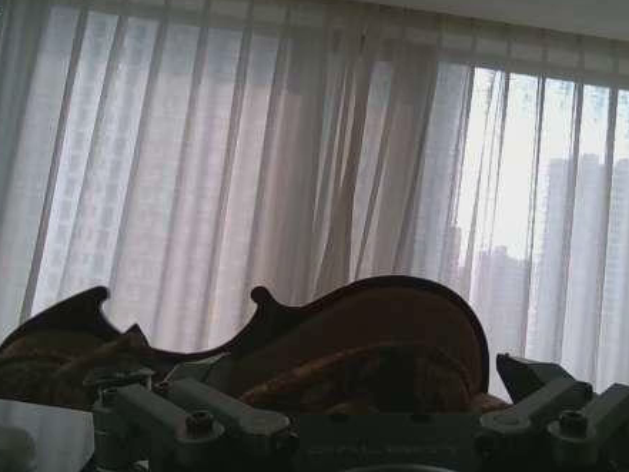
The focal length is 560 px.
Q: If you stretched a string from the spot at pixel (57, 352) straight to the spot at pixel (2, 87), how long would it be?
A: About 1.55 meters
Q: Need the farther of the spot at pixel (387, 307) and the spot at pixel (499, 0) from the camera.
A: The spot at pixel (499, 0)
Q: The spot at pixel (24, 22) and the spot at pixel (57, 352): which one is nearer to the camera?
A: The spot at pixel (57, 352)
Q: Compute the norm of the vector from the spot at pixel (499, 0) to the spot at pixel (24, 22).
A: About 2.17 meters
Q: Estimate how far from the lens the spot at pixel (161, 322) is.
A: About 2.52 meters
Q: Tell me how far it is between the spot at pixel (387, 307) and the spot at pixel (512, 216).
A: About 1.02 meters
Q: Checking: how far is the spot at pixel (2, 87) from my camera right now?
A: About 2.64 meters
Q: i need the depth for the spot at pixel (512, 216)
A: About 2.56 meters
